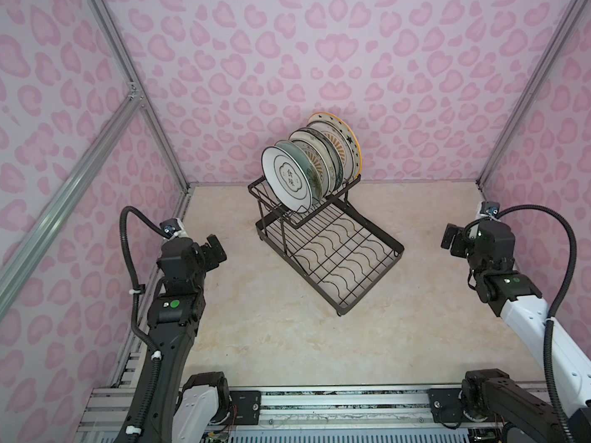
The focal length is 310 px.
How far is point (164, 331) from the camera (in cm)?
50.7
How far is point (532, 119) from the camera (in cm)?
99.3
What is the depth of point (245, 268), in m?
0.993
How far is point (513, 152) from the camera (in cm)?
109.4
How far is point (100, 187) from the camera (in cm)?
82.4
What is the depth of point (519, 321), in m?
0.522
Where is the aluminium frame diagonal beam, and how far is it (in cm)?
(6, 281), 53.7 cm
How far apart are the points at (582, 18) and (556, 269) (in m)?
0.664
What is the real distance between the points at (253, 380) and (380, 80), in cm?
92.0
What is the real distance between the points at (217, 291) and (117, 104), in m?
0.610
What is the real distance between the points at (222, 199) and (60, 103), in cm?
57.8
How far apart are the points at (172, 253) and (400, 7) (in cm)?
81.0
